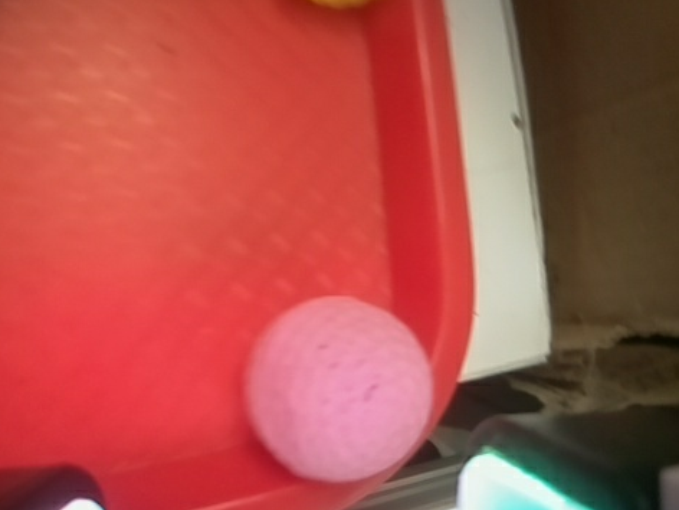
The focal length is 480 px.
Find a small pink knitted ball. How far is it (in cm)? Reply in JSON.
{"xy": [341, 388], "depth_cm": 9.4}
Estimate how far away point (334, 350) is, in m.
0.095
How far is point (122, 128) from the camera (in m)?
0.113
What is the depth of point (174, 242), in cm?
11.7
